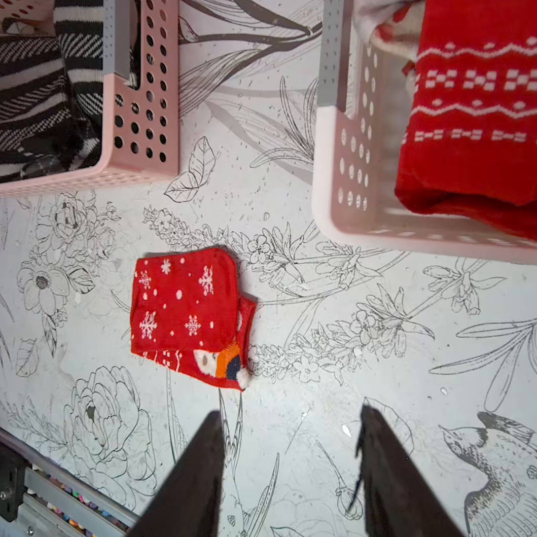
The forward distance from the fingertips along the approach axis to the red snowflake sock at [190, 311] is 17.5 cm.
The white basket at [362, 95] sits 17.6 cm from the gripper's fingertips.
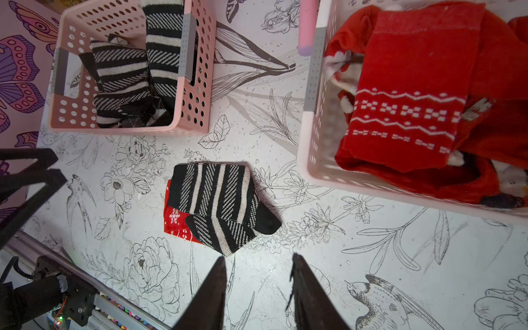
The forward distance from the fingertips along the approach axis to the white basket at [321, 151] is 16.5 cm.
